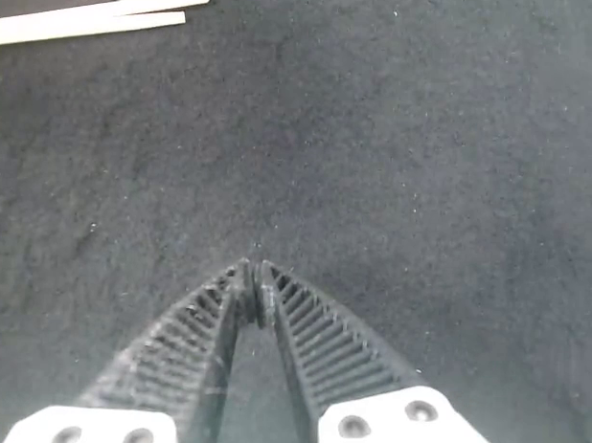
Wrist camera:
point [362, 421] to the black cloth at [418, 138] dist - 143 mm.
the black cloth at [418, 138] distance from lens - 192 mm.
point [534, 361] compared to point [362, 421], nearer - Point [362, 421].
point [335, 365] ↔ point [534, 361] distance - 118 mm.
